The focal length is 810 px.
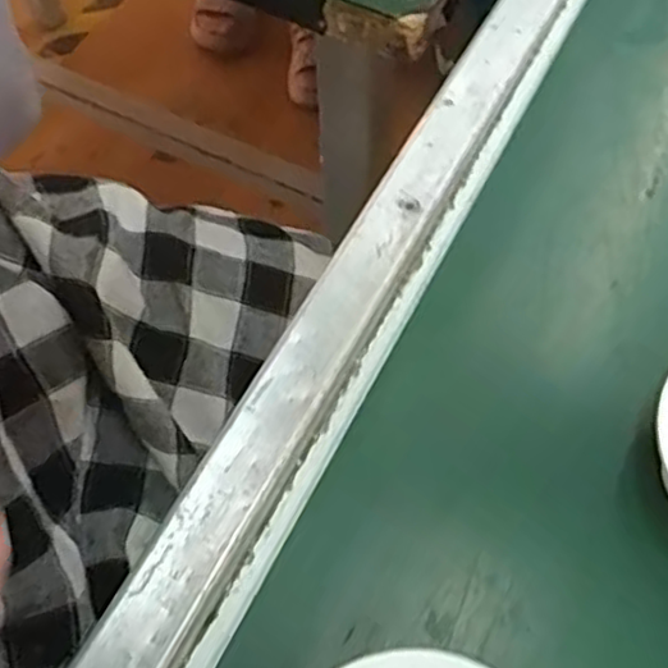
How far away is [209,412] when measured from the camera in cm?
44.1

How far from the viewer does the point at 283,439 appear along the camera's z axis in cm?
23.9

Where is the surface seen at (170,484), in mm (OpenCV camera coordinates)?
(-83, 77, 427)

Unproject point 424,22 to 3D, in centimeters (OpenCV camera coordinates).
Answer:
(4.4, -15.3, 39.0)

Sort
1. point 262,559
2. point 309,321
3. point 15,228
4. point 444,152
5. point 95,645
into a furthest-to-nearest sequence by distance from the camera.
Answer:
point 15,228, point 444,152, point 309,321, point 262,559, point 95,645

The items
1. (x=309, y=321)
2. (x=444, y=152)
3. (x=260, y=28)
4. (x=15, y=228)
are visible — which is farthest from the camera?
(x=260, y=28)

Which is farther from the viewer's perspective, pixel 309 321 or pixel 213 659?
pixel 309 321

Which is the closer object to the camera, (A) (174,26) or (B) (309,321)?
(B) (309,321)

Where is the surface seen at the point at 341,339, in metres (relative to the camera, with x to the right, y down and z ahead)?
(0.002, 0.002, 0.254)

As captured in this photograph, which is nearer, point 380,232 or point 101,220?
point 380,232

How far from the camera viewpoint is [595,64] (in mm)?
359

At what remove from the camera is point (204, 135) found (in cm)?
112.7

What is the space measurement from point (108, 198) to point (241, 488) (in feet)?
0.857

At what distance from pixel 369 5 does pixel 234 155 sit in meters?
0.753

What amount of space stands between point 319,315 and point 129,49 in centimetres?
139.3

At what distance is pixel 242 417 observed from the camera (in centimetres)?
24.3

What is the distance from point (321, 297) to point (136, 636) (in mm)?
112

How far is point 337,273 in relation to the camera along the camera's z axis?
10.51 inches

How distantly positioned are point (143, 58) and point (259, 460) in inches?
55.71

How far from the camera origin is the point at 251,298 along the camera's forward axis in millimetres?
457

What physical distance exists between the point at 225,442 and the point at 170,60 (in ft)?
4.530

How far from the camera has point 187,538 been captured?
225 millimetres

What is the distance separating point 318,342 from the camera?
0.255 meters
